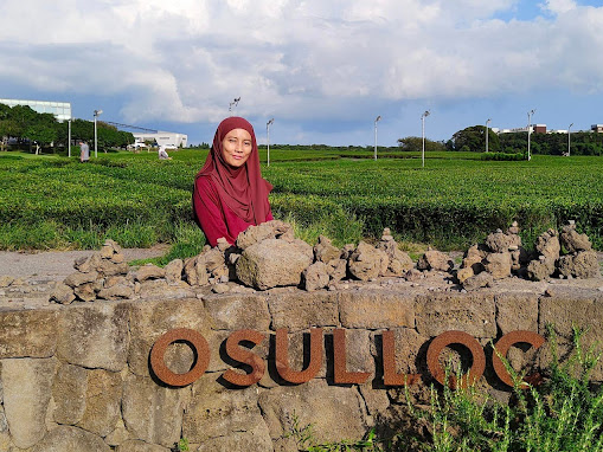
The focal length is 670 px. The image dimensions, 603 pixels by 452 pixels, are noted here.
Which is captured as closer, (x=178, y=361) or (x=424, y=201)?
(x=178, y=361)

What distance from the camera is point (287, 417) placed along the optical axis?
378 centimetres

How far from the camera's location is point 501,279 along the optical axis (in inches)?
160

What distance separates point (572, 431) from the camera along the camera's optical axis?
10.8 ft

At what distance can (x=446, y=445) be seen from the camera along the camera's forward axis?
318 centimetres

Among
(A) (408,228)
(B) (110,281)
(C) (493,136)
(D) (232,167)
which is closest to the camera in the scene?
(B) (110,281)

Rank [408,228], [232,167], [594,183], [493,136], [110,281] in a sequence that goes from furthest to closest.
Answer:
[493,136]
[594,183]
[408,228]
[232,167]
[110,281]

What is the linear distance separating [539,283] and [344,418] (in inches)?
56.7

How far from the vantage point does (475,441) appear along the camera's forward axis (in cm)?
334

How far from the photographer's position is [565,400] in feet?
10.5

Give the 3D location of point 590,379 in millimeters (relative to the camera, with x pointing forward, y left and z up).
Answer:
(3645, -1607, -854)

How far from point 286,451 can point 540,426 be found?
4.60 feet

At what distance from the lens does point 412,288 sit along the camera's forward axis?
3946 mm

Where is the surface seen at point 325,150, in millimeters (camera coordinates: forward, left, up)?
(69803, -2500, 7905)

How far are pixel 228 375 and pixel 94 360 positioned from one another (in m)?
0.74

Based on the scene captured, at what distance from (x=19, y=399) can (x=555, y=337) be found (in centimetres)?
296

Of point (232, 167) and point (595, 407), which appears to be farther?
point (232, 167)

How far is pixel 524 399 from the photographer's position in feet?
11.9

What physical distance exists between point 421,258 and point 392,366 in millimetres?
981

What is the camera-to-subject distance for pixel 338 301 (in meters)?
3.74

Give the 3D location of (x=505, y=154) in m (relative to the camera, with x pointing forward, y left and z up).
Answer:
(51.51, -15.99, 5.62)

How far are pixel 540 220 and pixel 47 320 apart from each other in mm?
9680

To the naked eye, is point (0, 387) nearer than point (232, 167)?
Yes
